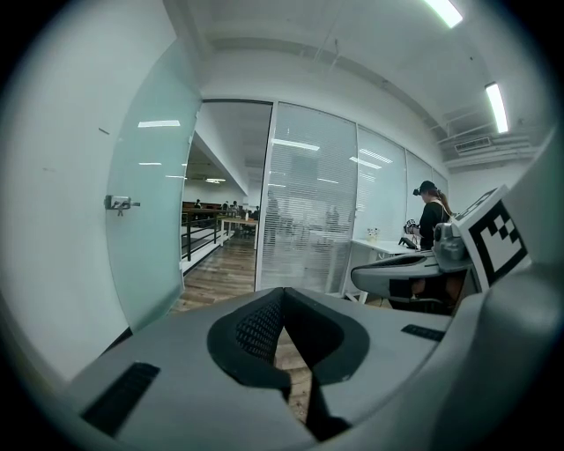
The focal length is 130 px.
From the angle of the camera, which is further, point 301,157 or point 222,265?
point 222,265

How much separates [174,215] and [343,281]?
7.591 feet

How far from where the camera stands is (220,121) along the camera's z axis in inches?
87.04

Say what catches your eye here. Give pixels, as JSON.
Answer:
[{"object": "person", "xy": [432, 219]}]

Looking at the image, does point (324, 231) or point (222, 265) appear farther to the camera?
point (222, 265)

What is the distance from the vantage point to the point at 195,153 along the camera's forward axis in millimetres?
2977

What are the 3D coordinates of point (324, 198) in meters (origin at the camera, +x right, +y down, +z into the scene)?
(0.505, -0.333, 1.625)

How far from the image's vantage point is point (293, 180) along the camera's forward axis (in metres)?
1.542

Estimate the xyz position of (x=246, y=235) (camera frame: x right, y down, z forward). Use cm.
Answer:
(-144.6, 40.2, 494.8)

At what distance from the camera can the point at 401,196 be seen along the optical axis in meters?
1.900

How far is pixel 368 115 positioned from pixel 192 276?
3965 mm

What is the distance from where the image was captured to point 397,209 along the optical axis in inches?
74.47

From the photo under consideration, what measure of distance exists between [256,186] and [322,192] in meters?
2.708

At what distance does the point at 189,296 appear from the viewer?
1344mm

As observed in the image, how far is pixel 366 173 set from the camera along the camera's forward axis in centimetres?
172.2

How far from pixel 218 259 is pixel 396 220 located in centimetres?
357.3

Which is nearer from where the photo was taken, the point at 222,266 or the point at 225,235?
the point at 222,266

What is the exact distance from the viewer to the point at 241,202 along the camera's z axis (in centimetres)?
397.4
